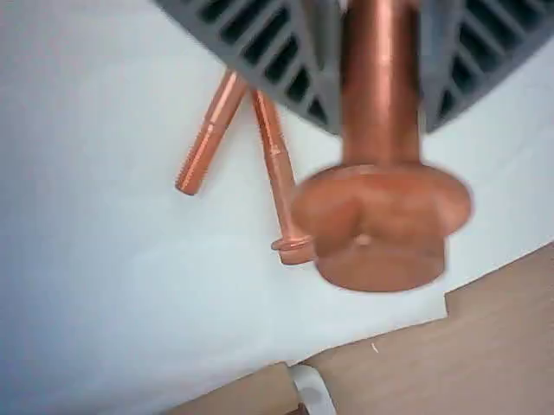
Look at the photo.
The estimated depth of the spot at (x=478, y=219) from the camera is 30.9 cm.
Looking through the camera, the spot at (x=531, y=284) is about 29.6 cm away.
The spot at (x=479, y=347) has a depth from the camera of 29.3 cm.
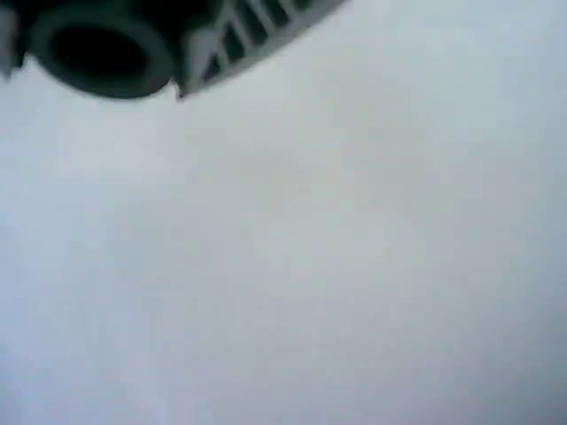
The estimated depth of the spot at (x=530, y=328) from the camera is 18.3 cm.
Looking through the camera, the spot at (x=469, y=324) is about 18.6 cm away.
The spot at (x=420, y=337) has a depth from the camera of 19.3 cm.
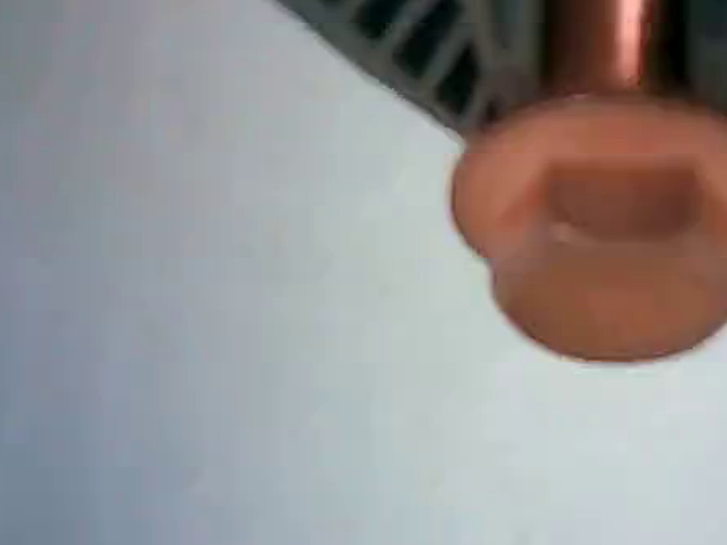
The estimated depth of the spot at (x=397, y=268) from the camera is 28.3 cm.
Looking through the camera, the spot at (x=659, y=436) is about 28.4 cm away.
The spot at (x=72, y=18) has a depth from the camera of 28.1 cm.
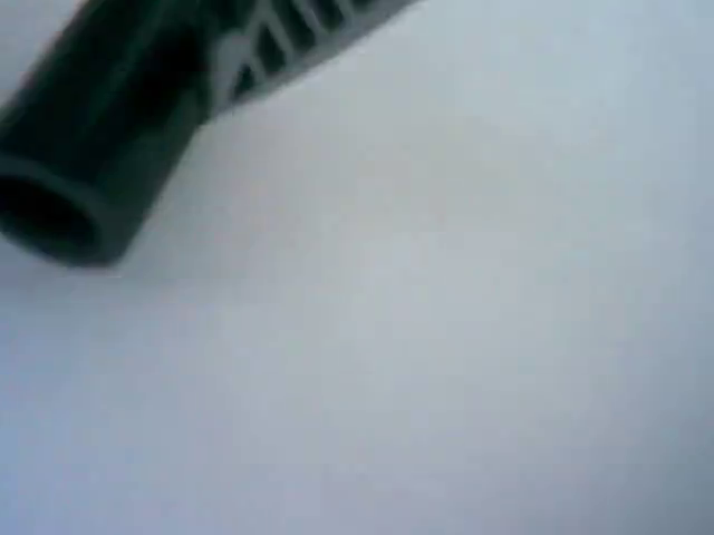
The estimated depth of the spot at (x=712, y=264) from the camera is 14.2 cm.
